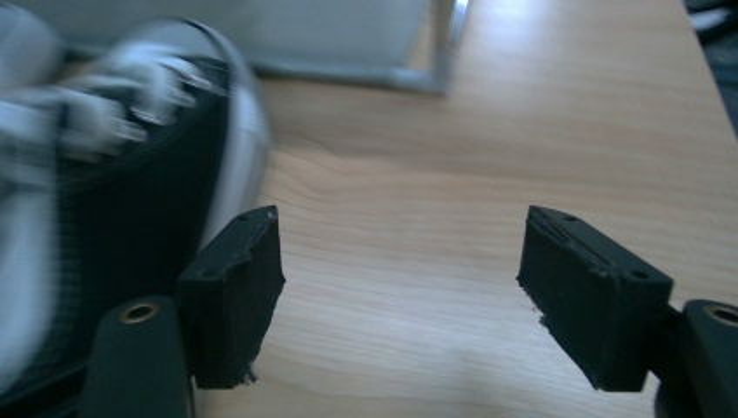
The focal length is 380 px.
[INFO] camera range to point column 188, row 199: 16.2cm
[INFO] point column 611, row 260 depth: 7.0cm
[INFO] estimated depth of point column 260, row 375: 14.1cm
[INFO] real distance point column 611, row 260 to point column 404, row 274: 9.6cm
[INFO] range to point column 404, row 274: 15.9cm
[INFO] distance point column 357, row 199 to point column 702, row 74: 21.1cm
[INFO] point column 357, row 199 or point column 702, row 74 farther away: point column 702, row 74
[INFO] sensor-to-point column 516, row 152 distance: 19.2cm
